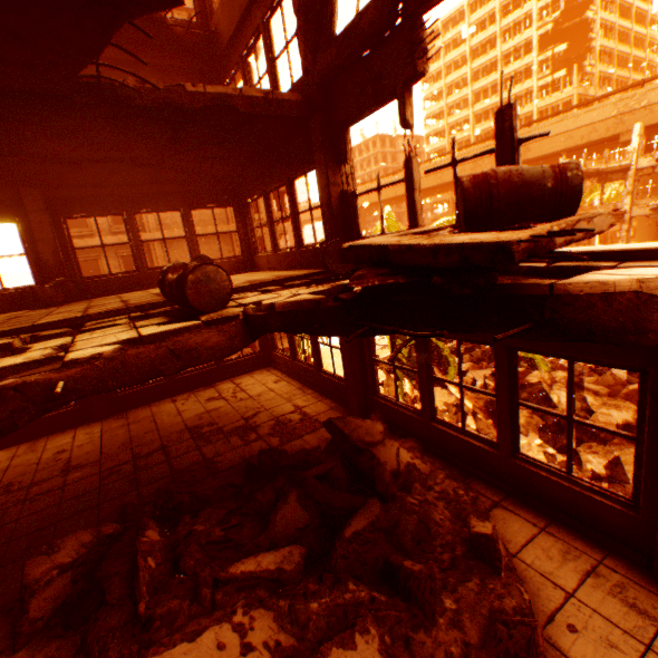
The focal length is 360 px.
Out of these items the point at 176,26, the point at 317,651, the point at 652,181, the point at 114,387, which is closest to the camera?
the point at 317,651

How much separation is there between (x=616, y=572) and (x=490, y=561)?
1203 mm

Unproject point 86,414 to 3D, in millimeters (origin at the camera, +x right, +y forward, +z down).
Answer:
(-6174, 9019, 2168)

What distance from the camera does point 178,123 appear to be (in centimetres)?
553

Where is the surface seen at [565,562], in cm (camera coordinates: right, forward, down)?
(241, 364, 238)

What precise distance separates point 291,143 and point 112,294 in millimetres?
5761

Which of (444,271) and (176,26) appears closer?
(444,271)

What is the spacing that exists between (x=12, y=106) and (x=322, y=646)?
648 centimetres

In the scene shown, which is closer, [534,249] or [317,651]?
[534,249]

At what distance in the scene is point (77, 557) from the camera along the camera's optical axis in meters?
3.32

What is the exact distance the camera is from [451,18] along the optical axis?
185 ft

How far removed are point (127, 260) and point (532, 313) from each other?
3264cm

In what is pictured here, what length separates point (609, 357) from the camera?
11.2 ft

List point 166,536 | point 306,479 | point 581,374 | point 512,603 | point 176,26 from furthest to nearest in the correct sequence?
1. point 581,374
2. point 176,26
3. point 306,479
4. point 166,536
5. point 512,603

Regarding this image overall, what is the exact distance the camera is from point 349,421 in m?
5.83

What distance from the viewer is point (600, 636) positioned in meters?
2.98

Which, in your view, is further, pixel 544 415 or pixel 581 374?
pixel 581 374

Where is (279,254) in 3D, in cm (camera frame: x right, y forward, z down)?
(-128, 913, -190)

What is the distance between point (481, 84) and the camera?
54.7m

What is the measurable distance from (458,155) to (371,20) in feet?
150

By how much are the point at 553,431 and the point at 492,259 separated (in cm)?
1721

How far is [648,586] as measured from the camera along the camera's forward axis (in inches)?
130

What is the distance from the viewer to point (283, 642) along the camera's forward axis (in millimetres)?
2588
